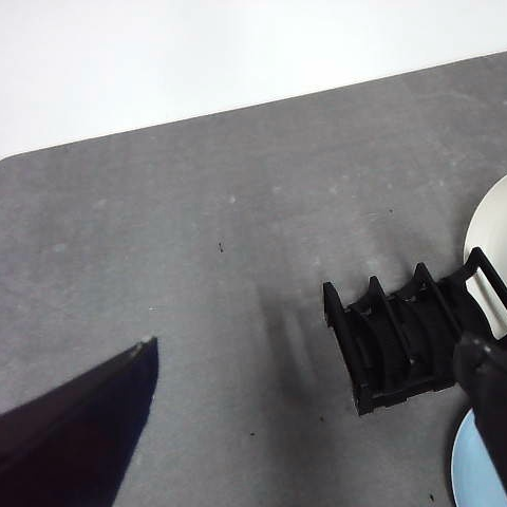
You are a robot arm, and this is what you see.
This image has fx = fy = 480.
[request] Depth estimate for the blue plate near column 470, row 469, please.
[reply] 18.1 inches
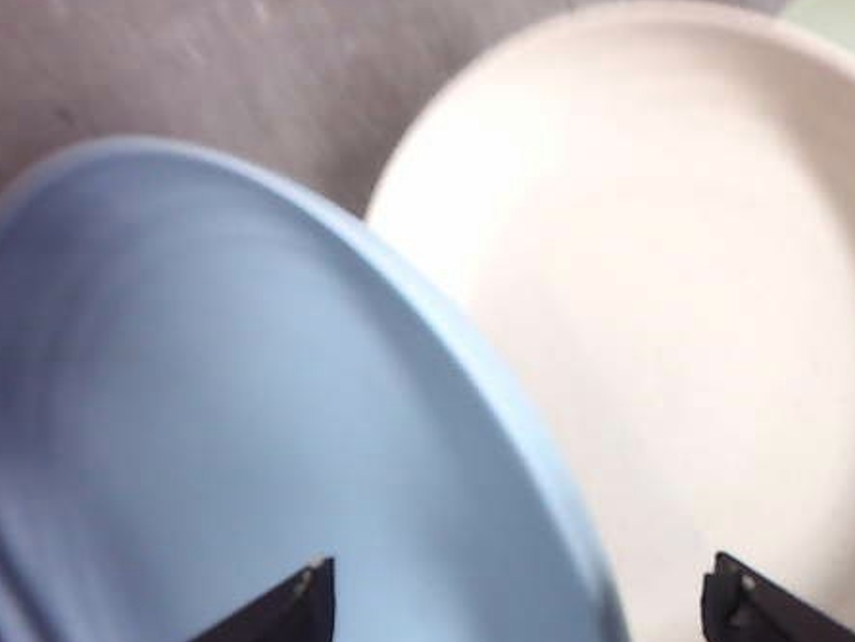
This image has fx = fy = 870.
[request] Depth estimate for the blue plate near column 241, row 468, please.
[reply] 8.2 inches
